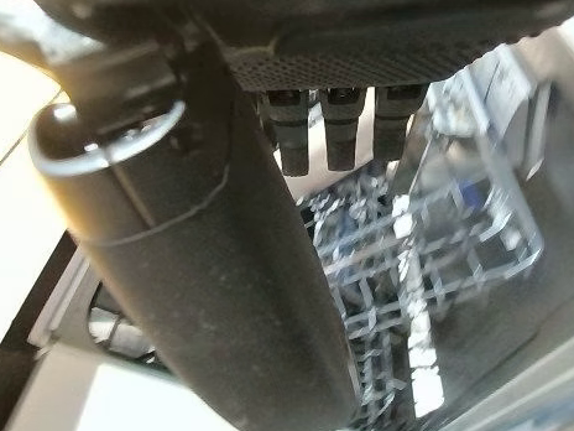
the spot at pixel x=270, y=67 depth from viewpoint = 7.1cm
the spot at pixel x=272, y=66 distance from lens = 7.1cm
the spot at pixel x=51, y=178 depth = 5.3cm
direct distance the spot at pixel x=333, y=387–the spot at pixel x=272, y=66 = 6.3cm
